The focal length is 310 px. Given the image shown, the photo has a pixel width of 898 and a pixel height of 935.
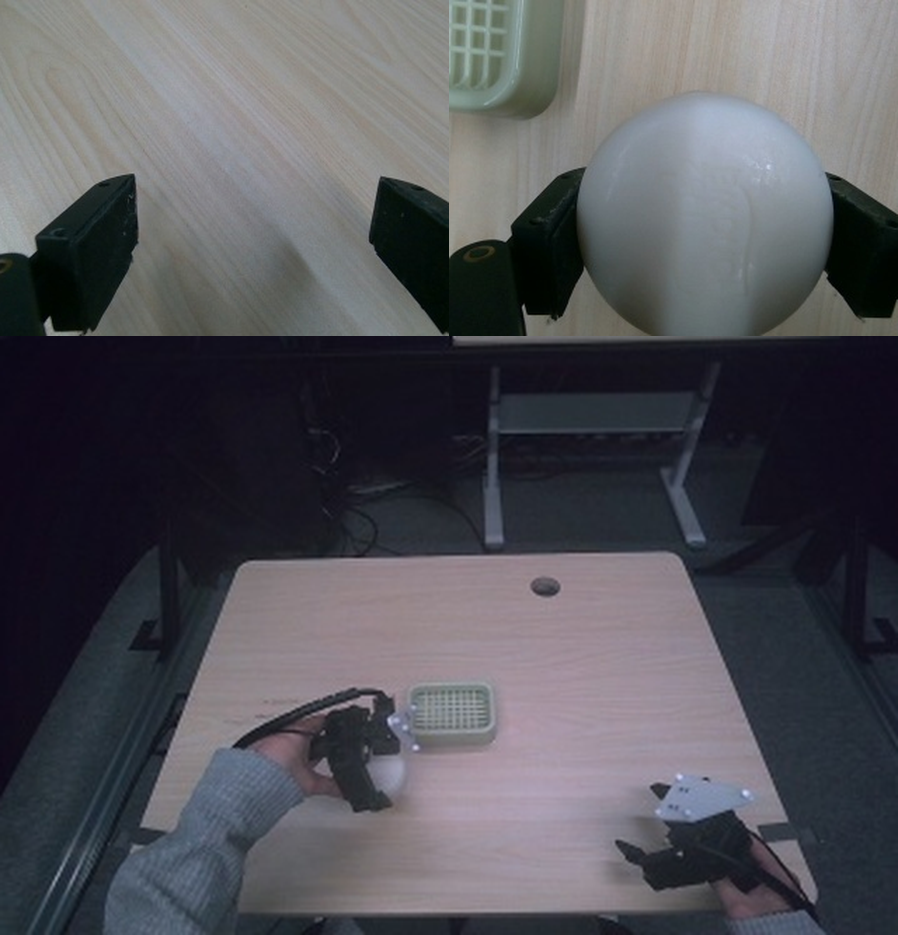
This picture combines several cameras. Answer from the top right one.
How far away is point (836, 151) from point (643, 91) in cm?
10.1

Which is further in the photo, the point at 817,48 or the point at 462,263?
the point at 817,48

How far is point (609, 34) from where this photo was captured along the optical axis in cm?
14.8

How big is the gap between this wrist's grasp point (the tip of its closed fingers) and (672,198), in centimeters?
4.7

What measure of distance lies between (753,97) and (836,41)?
48mm

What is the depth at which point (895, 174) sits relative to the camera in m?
0.154

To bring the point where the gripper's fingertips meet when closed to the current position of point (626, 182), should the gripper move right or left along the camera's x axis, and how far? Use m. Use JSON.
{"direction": "left", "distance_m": 0.019}

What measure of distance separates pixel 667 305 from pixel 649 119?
0.141ft

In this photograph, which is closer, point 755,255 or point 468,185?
point 755,255

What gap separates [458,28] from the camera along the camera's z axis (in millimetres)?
133

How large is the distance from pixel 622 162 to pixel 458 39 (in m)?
0.121

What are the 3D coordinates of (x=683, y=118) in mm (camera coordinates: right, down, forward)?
(2, -11, 68)

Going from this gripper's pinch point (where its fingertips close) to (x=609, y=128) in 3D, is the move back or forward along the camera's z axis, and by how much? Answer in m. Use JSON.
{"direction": "forward", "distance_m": 0.039}

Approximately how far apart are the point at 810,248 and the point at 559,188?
0.065m

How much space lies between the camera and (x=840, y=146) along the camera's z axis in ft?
0.501

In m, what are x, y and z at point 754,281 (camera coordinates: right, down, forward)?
(0.018, 0.026, 0.069)

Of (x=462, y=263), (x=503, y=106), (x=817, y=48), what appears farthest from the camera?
(x=817, y=48)

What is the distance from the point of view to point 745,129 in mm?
69

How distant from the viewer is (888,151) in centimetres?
15.3

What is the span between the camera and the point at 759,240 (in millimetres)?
68

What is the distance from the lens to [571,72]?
0.492 feet

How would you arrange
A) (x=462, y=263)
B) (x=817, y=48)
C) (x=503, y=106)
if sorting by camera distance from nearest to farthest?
(x=462, y=263) → (x=503, y=106) → (x=817, y=48)

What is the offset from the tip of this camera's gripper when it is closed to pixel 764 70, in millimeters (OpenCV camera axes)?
(36, -55, 36)

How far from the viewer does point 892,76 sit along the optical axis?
14.9 centimetres

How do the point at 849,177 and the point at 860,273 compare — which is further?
the point at 849,177

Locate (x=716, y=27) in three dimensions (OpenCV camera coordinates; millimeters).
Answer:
(21, -68, 147)

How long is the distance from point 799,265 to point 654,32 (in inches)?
4.86
